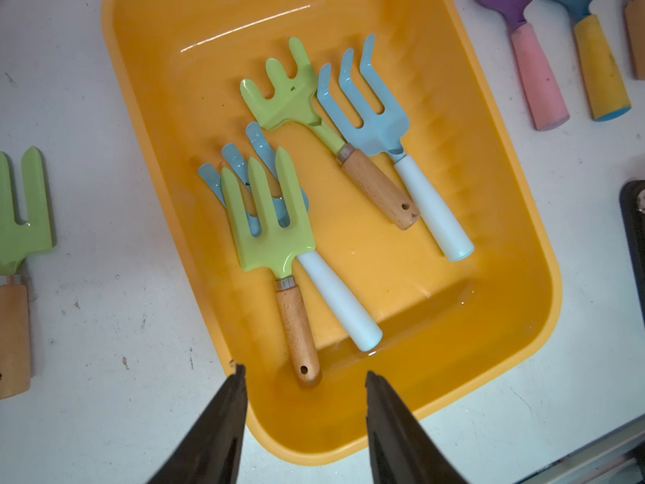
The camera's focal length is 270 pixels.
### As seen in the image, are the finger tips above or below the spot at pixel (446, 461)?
The finger tips appear above the spot at pixel (446, 461) in the image.

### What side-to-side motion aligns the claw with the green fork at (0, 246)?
Roughly 25.5 centimeters left.

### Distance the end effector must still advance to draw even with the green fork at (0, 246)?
Approx. 13.8 centimeters.

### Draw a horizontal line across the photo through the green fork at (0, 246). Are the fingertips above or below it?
In the photo, the fingertips are below the green fork at (0, 246).

